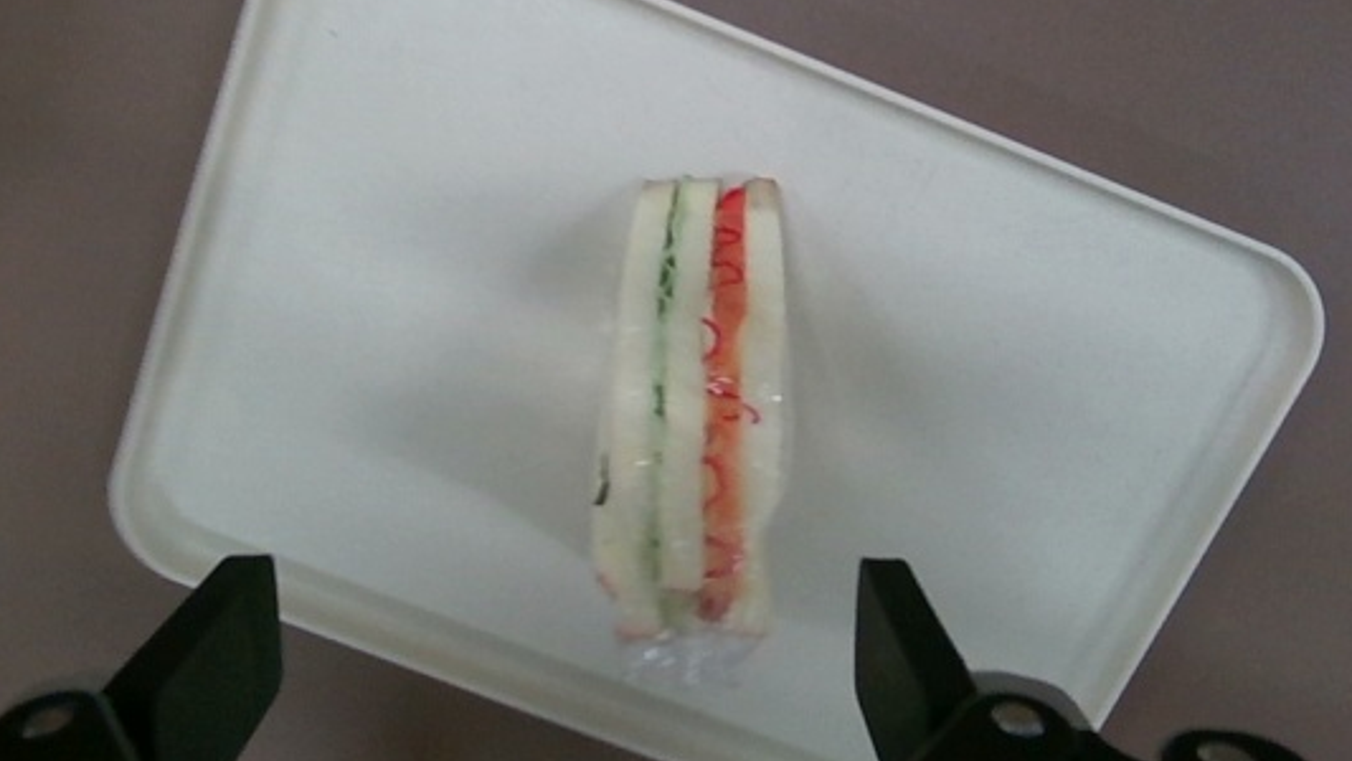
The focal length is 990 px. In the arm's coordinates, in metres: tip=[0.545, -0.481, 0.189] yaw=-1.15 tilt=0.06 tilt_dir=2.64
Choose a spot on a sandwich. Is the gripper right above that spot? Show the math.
Sandwich: at (701, 396)
Where the gripper would land: (624, 349)
Error right in the picture ≈ 0.022 m
Error up in the picture ≈ -0.011 m
Picture right, in the arm's axes = (cos(yaw), sin(yaw)) = (cos(-1.15), sin(-1.15)) = (0.408, -0.913)
Picture up, in the arm's axes = (-sin(yaw), cos(yaw)) = (0.913, 0.408)
Move = error right × picture right + error up × picture up = 0.022 × (0.408, -0.913) + (-0.011) × (0.913, 0.408) = (-0.001, -0.025) m
Goal = tip + move = (0.545, -0.481) + (-0.001, -0.025) = (0.544, -0.506) m
Distance to move = √((-0.001)² + (-0.025)²) = 0.025 m
Lined up (within 0.02 m)? 0.025 ≥ 0.02, so no
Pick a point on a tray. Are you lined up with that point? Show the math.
Tray: at (389, 219)
Where the gripper would land: (624, 349)
Error right in the picture ≈ -0.086 m
Error up in the picture ≈ 0.029 m
Picture right, in the arm's axes = (cos(yaw), sin(yaw)) = (cos(-1.15), sin(-1.15)) = (0.408, -0.913)
Picture up, in the arm's axes = (-sin(yaw), cos(yaw)) = (0.913, 0.408)
Move = error right × picture right + error up × picture up = -0.086 × (0.408, -0.913) + 0.029 × (0.913, 0.408) = (-0.009, 0.090) m
Goal = tip + move = (0.545, -0.481) + (-0.009, 0.090) = (0.536, -0.391) m
Distance to move = √((-0.009)² + 0.090²) = 0.090 m
Lined up (within 0.02 m)? 0.090 ≥ 0.02, so no
